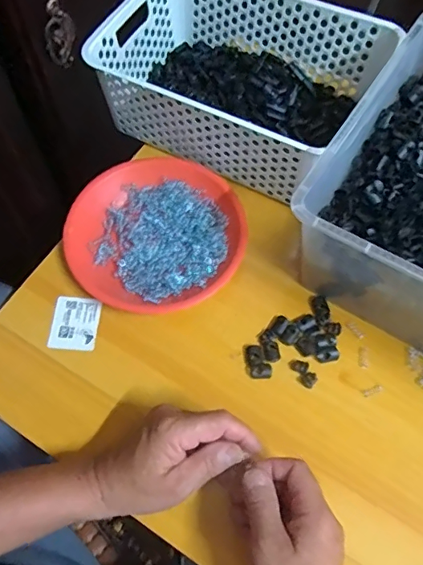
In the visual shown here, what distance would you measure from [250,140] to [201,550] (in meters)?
0.392

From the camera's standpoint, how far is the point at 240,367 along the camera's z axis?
0.489 m

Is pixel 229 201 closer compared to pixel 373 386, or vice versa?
pixel 373 386

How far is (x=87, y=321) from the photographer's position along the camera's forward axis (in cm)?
50.6

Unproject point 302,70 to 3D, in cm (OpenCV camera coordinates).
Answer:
(11.3, -26.6, 62.8)

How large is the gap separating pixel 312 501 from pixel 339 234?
20.6 centimetres

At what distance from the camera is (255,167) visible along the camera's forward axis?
537mm

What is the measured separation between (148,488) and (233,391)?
0.143 meters

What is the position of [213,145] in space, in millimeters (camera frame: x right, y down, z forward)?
(1, -151, 545)

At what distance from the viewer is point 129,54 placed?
60.7cm

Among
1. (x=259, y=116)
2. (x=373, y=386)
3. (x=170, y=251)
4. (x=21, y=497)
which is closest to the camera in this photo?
(x=21, y=497)

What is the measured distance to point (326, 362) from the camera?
0.488 metres

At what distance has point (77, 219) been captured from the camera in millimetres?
533

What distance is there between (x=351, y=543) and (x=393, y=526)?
0.129ft

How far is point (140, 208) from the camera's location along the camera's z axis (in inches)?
21.95

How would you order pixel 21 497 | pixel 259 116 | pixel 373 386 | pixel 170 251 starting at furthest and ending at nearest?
pixel 259 116
pixel 170 251
pixel 373 386
pixel 21 497

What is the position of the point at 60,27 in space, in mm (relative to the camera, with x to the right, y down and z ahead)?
(-188, -316, 601)

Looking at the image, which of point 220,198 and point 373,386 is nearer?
point 373,386

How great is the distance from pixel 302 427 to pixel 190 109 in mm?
340

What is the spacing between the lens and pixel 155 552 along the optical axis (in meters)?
0.577

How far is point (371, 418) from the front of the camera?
1.538ft

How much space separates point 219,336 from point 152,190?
0.626 ft
